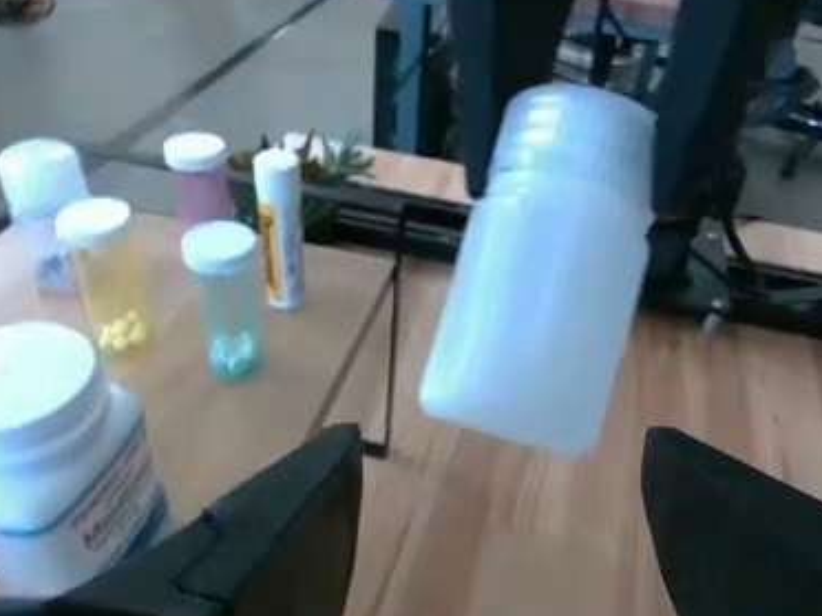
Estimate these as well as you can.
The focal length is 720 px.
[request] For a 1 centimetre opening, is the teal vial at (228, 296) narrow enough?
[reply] No.
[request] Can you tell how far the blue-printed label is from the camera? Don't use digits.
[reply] Nineteen centimetres.
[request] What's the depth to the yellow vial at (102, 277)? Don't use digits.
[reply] Twenty-eight centimetres.
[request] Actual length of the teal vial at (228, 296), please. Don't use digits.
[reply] Six centimetres.
